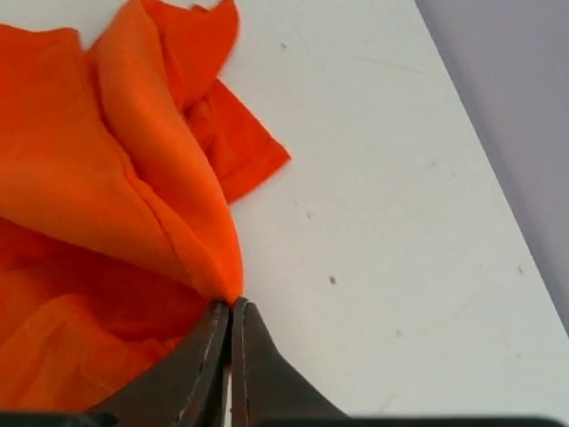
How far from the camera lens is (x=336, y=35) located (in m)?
0.54

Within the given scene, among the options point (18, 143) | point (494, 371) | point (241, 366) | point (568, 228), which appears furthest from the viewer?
point (568, 228)

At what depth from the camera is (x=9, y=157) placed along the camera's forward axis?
0.30 m

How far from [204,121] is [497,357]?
331 mm

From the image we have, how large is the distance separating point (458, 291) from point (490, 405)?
0.10 m

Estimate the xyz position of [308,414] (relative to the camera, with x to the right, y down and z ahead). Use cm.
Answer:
(0.3, 2.7, 7.6)

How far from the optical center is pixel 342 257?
18.75 inches

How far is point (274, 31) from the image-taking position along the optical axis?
1.671 feet

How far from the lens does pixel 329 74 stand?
0.52 metres

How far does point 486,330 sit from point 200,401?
1.586ft

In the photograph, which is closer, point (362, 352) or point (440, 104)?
point (362, 352)

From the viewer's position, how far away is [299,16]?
52.6cm

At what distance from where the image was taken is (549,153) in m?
0.55

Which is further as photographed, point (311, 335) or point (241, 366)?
point (311, 335)

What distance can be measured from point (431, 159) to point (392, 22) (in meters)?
0.14

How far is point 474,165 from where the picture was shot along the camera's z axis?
1.857 ft

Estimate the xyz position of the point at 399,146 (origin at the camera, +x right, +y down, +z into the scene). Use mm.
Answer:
(104, -61, 534)

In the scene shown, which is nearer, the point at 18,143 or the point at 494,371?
the point at 18,143

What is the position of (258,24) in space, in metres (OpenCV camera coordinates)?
(-0.023, -0.162, 0.505)

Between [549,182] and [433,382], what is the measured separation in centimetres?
22.3

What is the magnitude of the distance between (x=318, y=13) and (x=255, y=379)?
49.3 cm

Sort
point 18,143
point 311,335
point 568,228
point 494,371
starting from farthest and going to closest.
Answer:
point 568,228 > point 494,371 > point 311,335 > point 18,143

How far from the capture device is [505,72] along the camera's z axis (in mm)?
562
